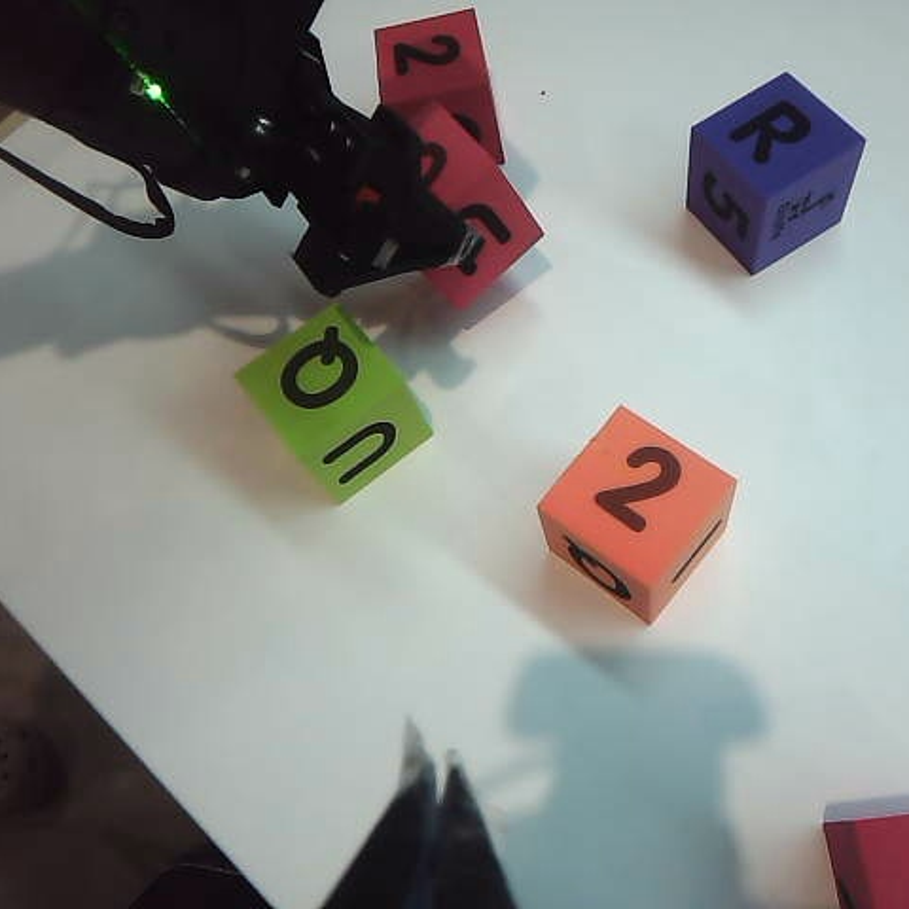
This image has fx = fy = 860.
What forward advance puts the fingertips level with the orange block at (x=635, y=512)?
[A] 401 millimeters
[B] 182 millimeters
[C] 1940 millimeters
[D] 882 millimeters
B
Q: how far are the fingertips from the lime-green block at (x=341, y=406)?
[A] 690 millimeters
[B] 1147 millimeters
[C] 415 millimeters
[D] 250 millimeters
D
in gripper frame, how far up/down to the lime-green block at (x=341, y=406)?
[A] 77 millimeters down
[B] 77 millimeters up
A
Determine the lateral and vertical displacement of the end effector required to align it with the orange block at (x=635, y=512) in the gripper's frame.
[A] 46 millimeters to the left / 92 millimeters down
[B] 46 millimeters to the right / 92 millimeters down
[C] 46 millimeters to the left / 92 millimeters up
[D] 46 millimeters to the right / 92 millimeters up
B
